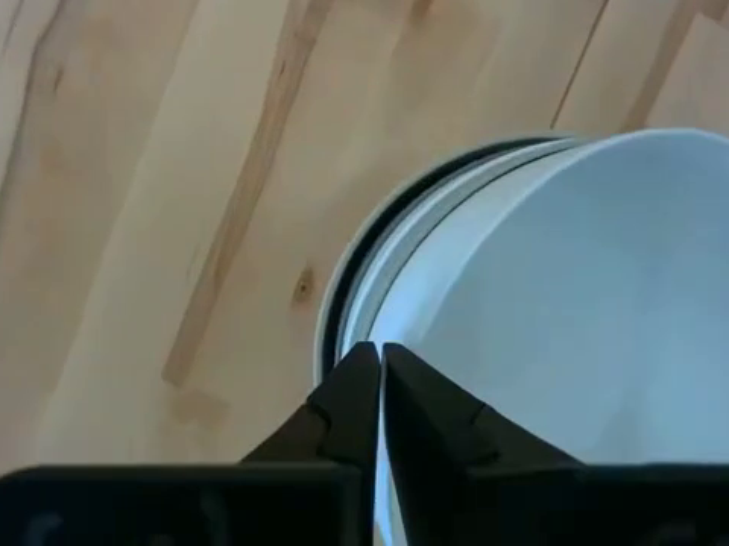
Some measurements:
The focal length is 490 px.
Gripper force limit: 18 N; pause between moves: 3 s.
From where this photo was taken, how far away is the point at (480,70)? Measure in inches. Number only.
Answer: 9.3
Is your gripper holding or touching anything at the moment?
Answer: My fingers overlap the rims of the stacked containers in the view, but I can't tell whether they are touching or gripping them.
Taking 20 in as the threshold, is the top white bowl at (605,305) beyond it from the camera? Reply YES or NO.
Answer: NO.
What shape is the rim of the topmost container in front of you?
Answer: Its rim is round.
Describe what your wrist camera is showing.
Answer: A stack of nested white or grey bowl-like containers sits on a light wooden surface, with my dark gripper fingers at the bottom of the view.
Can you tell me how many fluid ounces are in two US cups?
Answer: Two US cups are 16 US fluid ounces.
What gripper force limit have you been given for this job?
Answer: The gripper force limit is 18 N.
